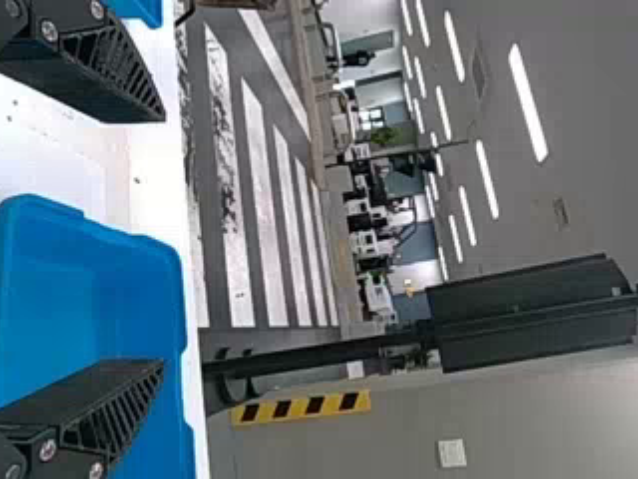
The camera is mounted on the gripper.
[request] what depth is the point at x=264, y=334 at
[reply] Around 3.29 metres
[request] what depth is the point at x=399, y=416 at
[reply] Around 2.27 metres
[request] what depth is the point at x=603, y=118 at
[reply] Around 3.15 metres
